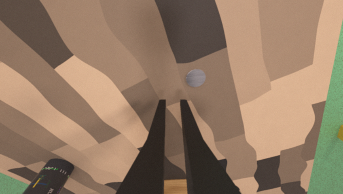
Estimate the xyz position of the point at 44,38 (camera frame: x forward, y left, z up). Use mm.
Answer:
(124, 118, 55)

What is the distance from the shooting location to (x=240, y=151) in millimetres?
224

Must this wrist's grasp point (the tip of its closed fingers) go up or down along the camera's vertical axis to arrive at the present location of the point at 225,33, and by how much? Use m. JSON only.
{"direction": "up", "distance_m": 0.063}

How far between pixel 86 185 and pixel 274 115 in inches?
14.95

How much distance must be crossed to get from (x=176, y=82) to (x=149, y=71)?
0.032m

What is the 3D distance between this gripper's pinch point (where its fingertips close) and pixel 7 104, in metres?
0.210

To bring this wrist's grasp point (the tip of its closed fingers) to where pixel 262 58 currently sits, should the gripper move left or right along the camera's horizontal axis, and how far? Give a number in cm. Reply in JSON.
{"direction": "right", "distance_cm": 9.2}

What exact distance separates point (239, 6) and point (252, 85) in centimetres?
8.4

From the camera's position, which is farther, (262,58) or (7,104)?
(7,104)

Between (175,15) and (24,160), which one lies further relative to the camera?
(24,160)

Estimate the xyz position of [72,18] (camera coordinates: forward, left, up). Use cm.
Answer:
(11.6, 8.6, 6.8)

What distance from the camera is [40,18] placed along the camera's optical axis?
116 millimetres

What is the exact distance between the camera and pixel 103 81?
0.150 meters

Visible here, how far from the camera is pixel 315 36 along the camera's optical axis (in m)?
0.126

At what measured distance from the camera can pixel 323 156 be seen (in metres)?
1.866

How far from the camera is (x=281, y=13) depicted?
11.5 cm

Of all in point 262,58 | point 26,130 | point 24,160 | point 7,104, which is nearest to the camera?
point 262,58

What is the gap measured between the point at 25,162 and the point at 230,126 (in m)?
0.354

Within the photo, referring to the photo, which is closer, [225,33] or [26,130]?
[225,33]

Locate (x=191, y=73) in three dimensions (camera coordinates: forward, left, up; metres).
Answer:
(0.143, -0.021, 0.026)

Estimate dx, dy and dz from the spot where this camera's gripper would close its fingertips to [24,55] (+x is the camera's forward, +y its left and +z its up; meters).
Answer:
(0.005, 0.149, 0.045)

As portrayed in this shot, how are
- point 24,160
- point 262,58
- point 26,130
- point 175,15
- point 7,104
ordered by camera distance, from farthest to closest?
point 24,160
point 26,130
point 7,104
point 262,58
point 175,15

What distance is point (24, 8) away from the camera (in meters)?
0.112

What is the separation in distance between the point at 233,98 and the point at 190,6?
0.111 m

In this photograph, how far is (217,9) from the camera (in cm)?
11.3

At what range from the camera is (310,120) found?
0.187 metres

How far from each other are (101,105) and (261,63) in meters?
0.191
